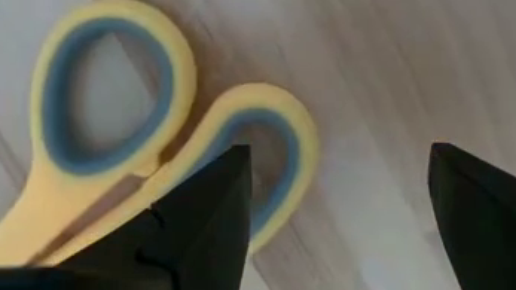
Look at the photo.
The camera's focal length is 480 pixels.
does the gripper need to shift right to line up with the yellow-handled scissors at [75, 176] Nope
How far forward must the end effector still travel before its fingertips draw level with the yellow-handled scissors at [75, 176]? Depth-wise, along the approach, the yellow-handled scissors at [75, 176] lies in front of the fingers by 0.6 in.
